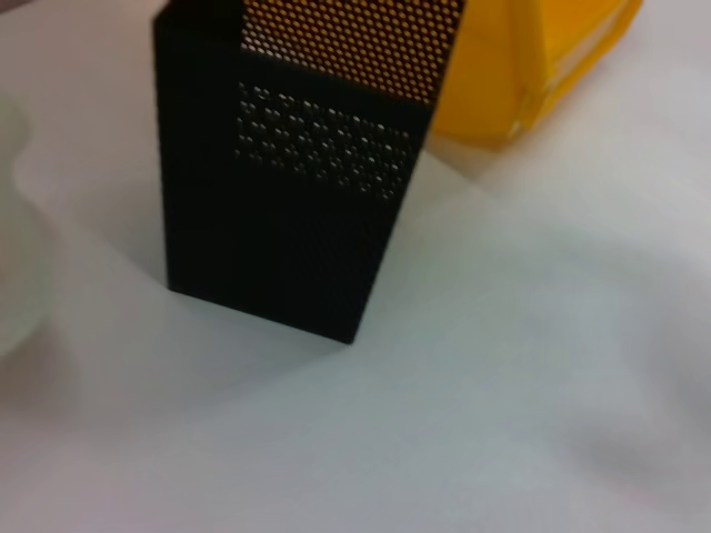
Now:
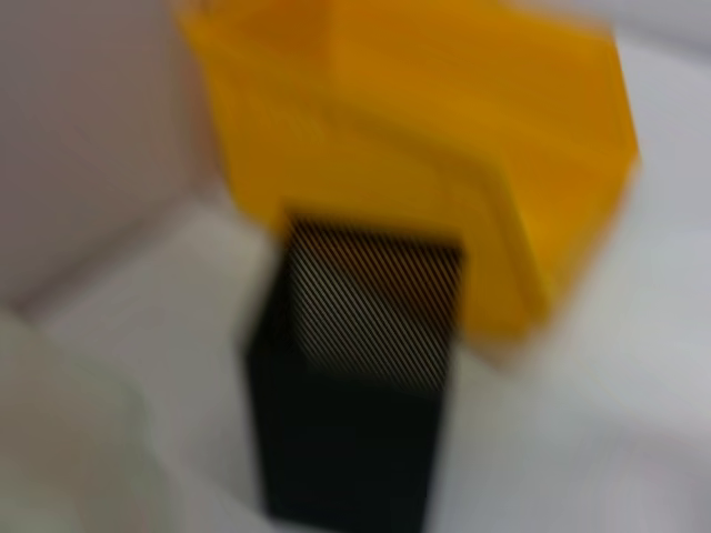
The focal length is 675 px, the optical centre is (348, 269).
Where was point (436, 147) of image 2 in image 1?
out of view
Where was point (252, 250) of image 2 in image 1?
hidden
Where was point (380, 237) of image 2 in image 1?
out of view
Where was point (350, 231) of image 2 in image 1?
out of view
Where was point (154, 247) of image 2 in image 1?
out of view
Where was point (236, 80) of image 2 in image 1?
out of view
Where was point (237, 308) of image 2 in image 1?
hidden
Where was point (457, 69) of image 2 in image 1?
out of view
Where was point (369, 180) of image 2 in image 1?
out of view
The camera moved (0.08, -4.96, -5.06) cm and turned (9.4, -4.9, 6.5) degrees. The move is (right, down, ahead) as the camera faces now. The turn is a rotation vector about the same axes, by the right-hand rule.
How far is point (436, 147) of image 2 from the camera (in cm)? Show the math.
In image 1: out of view, so can't triangulate
Estimated depth ≈ 30.3 cm
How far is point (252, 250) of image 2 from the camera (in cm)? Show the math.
In image 1: hidden, so can't triangulate
Estimated depth ≈ 42.2 cm
